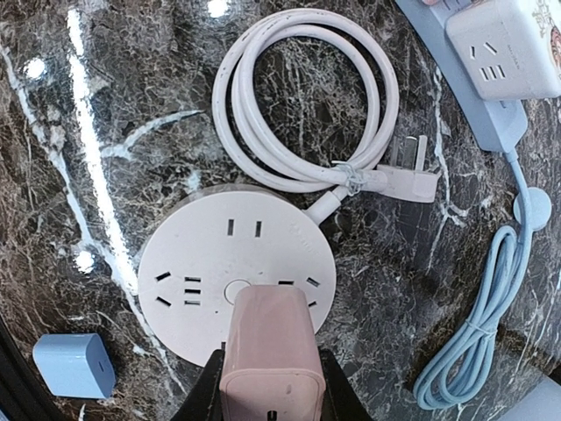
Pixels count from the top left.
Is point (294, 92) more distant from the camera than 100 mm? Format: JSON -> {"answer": true}
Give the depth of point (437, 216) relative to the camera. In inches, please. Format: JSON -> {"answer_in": 7.5}
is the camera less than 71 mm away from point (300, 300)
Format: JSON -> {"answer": false}
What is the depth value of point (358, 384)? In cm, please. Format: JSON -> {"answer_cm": 20.9}
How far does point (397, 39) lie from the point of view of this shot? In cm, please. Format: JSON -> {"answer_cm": 16.0}
